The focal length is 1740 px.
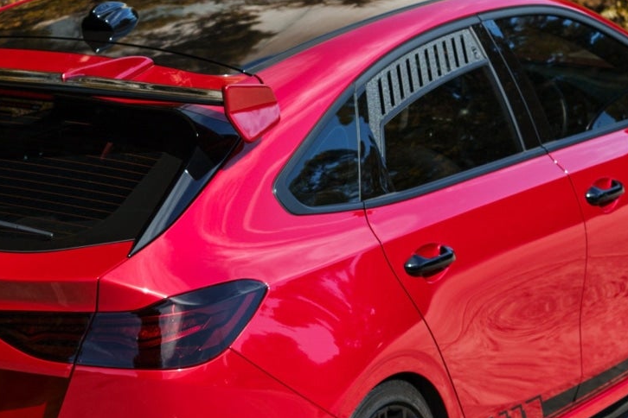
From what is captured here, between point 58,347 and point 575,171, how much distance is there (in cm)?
209

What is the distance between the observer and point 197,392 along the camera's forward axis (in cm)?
398

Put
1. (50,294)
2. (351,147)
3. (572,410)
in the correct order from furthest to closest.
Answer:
(572,410), (351,147), (50,294)

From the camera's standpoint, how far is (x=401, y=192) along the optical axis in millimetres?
4745

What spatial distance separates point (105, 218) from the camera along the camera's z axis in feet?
13.5

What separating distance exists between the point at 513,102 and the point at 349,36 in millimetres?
705

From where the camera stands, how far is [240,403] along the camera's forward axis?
13.3 ft

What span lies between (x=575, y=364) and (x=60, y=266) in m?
2.06

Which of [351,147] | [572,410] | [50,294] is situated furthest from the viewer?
[572,410]

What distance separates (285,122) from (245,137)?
0.74ft

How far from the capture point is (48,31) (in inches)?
196

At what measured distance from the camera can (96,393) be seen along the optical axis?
12.9ft

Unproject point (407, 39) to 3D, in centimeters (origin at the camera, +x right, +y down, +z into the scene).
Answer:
(27, -48, 500)

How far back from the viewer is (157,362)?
395 centimetres

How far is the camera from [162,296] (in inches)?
156

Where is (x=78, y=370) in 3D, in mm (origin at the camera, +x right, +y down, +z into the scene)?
(-540, 372, 3949)

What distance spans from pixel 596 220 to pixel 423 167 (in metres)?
0.86

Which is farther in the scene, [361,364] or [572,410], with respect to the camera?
[572,410]

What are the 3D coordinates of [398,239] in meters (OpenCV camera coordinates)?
(0.22, 0.08, 4.62)

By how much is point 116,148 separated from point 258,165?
1.17 feet

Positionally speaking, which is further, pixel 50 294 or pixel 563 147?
pixel 563 147

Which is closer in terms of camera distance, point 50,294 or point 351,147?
point 50,294

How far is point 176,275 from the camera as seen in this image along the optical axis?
4001 mm
